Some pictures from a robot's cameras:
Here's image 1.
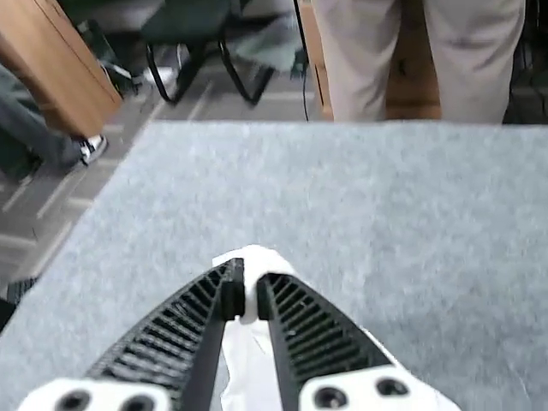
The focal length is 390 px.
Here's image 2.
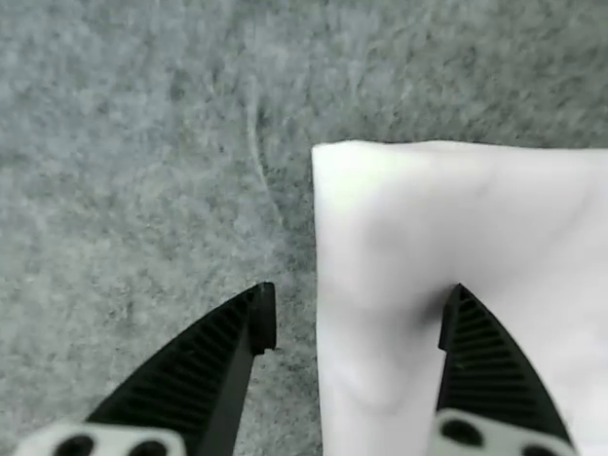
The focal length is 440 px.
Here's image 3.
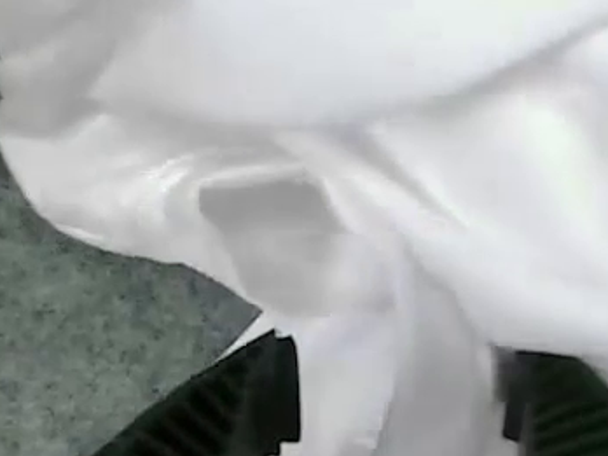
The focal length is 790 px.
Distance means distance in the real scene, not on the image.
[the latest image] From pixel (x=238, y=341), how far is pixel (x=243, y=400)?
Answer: 2.3 inches
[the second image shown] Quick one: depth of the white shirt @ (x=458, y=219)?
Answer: 5.1 inches
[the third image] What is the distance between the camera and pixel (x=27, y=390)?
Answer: 7.5 inches
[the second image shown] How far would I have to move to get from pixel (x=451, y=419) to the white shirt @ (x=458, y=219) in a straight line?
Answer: 2.6 inches
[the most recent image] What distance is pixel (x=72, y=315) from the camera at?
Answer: 7.0 inches
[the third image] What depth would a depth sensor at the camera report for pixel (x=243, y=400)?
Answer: 4.6 inches
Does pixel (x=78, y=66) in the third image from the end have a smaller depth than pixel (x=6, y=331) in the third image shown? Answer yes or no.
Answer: no
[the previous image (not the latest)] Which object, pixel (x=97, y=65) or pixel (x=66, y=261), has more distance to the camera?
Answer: pixel (x=66, y=261)
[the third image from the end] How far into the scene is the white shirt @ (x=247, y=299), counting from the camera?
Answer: 5.0 inches
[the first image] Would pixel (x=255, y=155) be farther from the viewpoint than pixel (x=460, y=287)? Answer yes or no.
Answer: yes
